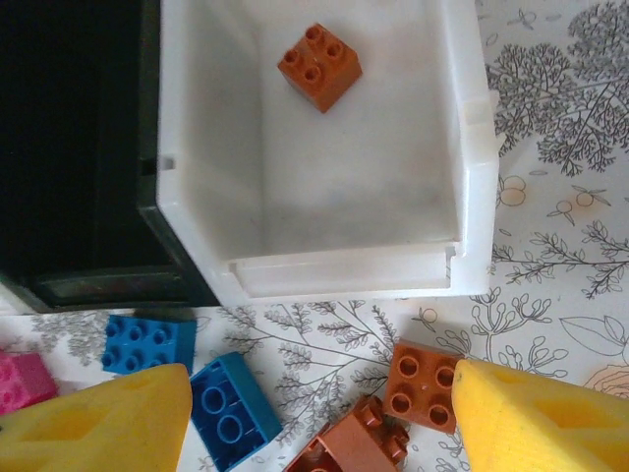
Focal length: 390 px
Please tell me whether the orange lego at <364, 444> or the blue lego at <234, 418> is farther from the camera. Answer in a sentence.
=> Looking at the orange lego at <364, 444> and the blue lego at <234, 418>, the one further back is the blue lego.
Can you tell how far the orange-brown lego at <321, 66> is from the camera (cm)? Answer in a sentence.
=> Relative to the camera, the orange-brown lego at <321, 66> sits at a depth of 20.0 centimeters.
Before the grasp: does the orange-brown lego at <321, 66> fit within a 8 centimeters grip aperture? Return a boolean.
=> true
